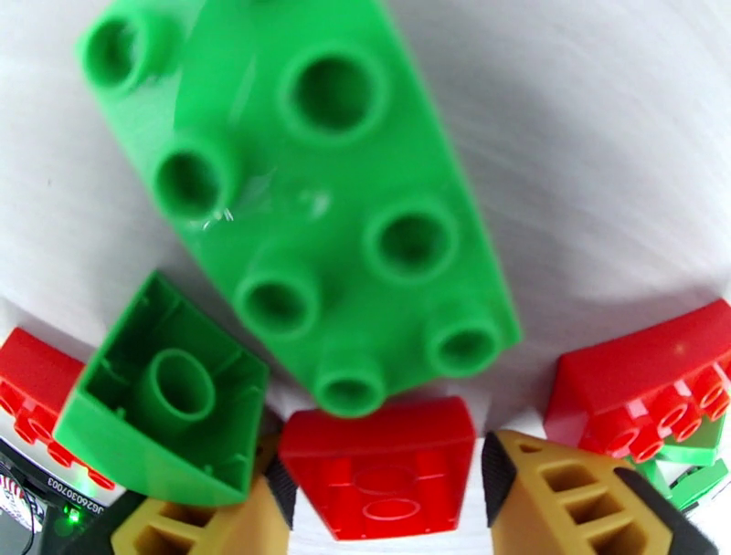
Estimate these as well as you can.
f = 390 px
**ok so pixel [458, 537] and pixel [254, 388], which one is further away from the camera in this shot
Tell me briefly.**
Pixel [458, 537] is more distant.

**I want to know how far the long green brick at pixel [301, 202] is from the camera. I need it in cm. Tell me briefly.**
Maybe 3.8 cm.

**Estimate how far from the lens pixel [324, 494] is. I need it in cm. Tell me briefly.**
Its depth is about 6.4 cm.

